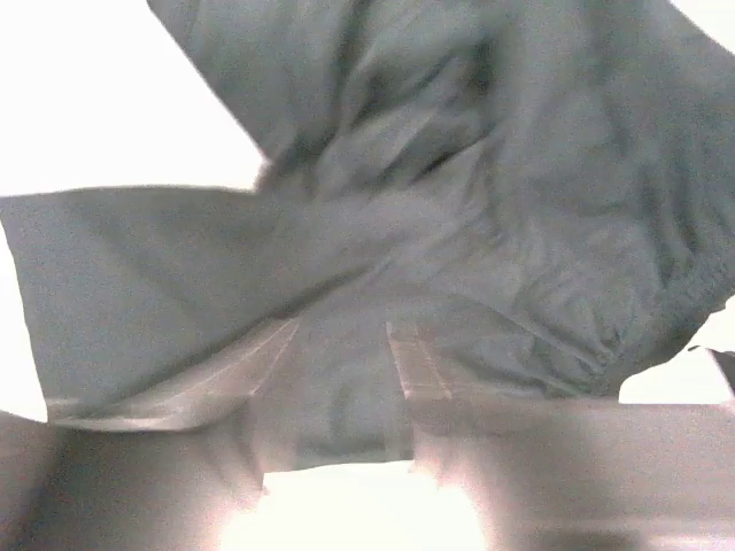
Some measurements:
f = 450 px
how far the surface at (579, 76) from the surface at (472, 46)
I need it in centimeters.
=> ~7.6 centimeters
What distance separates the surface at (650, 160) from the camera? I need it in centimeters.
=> ~31.8 centimeters
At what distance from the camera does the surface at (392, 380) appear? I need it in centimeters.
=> ~37.9 centimeters
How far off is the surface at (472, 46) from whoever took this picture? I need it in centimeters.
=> ~24.2 centimeters
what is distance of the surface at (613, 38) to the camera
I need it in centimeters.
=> ~26.0 centimeters
